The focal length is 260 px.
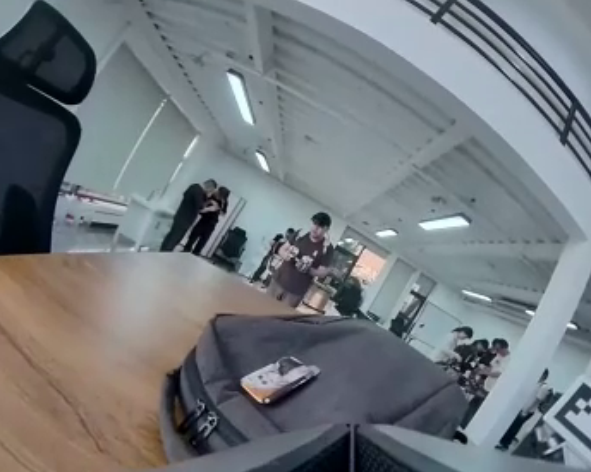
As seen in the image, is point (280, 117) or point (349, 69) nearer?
point (349, 69)

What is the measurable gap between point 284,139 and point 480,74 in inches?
135.74

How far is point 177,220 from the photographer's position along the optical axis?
160.40 inches

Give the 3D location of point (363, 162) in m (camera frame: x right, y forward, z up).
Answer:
(0.947, 3.708, 1.095)

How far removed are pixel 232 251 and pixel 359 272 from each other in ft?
8.114

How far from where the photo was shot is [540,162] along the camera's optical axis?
1.485 m

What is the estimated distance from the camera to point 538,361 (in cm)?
138.7

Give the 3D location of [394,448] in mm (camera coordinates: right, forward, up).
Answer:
(31, 63, -71)

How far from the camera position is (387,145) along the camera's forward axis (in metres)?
2.975

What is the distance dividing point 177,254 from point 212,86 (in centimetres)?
409.9

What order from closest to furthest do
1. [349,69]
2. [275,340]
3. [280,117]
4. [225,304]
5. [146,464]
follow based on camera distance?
[146,464]
[275,340]
[225,304]
[349,69]
[280,117]

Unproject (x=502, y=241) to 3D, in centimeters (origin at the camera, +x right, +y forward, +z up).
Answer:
(287.3, 296.5, 5.8)

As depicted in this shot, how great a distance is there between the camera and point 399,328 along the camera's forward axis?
379.5 centimetres

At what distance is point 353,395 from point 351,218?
4844 millimetres

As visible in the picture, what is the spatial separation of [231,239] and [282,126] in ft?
7.530

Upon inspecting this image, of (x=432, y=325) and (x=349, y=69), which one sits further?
(x=432, y=325)

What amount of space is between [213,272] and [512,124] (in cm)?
218.8

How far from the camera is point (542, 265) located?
8.183ft

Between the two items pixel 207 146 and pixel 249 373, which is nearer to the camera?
pixel 249 373

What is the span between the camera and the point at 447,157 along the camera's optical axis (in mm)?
2397

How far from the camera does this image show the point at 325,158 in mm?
4343

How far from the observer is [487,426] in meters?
1.422

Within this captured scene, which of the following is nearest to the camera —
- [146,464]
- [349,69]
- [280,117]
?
[146,464]
